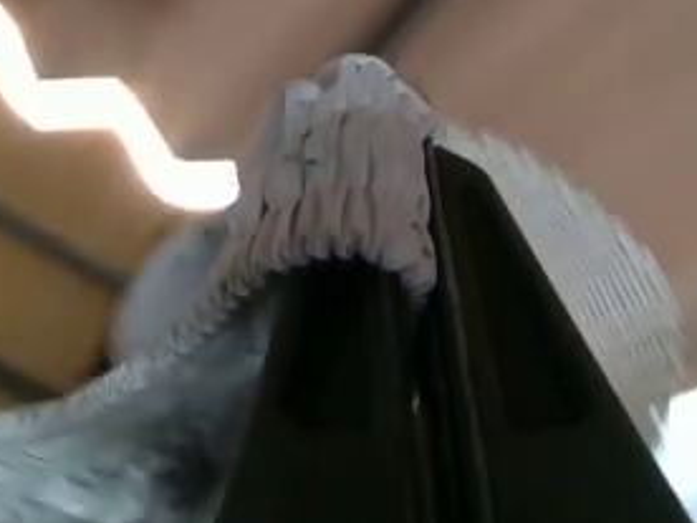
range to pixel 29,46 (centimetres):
95.0
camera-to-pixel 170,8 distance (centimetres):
86.0
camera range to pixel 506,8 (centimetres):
77.4
